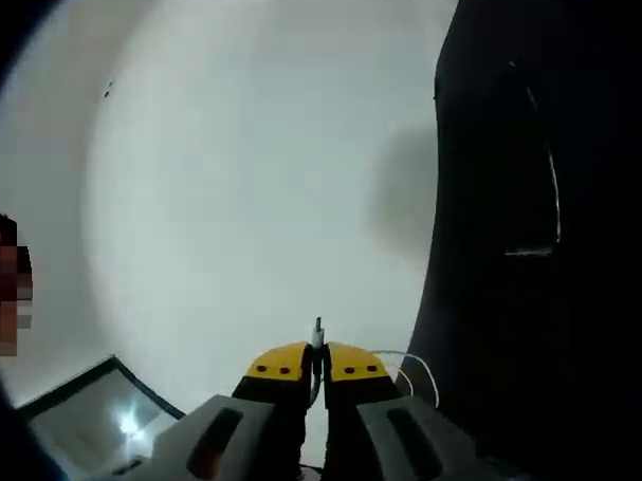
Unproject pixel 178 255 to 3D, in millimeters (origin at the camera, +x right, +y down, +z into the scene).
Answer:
(-416, 44, 555)

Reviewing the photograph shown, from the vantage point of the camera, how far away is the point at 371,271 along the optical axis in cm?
45.1

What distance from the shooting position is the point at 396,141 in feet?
1.34

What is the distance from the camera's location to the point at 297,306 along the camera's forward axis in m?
0.49

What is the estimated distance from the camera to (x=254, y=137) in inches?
18.50

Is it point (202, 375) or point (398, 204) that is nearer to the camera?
point (398, 204)

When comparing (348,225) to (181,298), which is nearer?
(348,225)

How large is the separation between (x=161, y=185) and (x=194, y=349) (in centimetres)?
54.3

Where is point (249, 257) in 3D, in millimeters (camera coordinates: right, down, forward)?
(-168, 40, 504)

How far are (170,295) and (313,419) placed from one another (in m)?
0.60

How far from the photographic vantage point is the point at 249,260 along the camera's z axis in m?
0.51

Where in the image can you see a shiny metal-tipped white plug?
[318, 332]

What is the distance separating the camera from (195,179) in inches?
20.39

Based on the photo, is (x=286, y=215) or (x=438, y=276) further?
(x=286, y=215)

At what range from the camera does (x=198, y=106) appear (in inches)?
19.55

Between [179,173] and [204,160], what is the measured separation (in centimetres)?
10.7

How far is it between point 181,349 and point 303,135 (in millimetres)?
786

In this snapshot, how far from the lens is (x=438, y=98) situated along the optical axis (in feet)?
1.11
